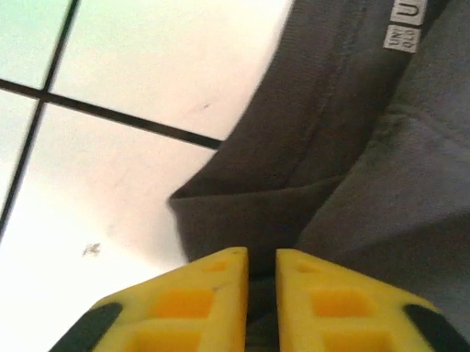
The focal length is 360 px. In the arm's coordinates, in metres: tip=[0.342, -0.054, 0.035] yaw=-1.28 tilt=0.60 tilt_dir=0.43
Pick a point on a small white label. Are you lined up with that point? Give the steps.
Small white label: pixel (409, 9)
Spot straight below the gripper: (268, 248)
Error right in the image ~ 0.049 m
Error up in the image ~ 0.081 m
Image right, in the arm's axes = (cos(yaw), sin(yaw)) = (cos(-1.28), sin(-1.28)) = (0.287, -0.958)
Image up, in the arm's axes = (-sin(yaw), cos(yaw)) = (0.958, 0.287)
Move = error right * image right + error up * image up = 0.049 * (0.287, -0.958) + 0.081 * (0.958, 0.287) = (0.092, -0.024) m
Goal = tip + move = (0.342, -0.054) + (0.092, -0.024) = (0.434, -0.078) m
Distance to move = sqrt(0.092**2 + (-0.024)**2) = 0.095 m
Lined up (within 0.02 m)? 0.095 >= 0.02, so no
